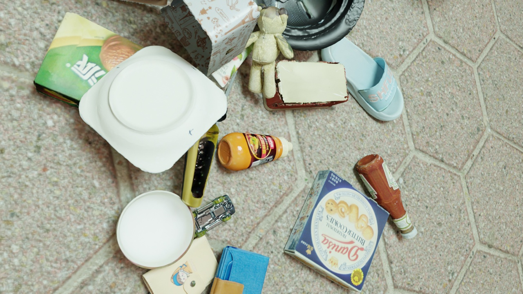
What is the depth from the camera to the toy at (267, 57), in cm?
64.1
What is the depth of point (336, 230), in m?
0.73
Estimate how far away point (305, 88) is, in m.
0.69
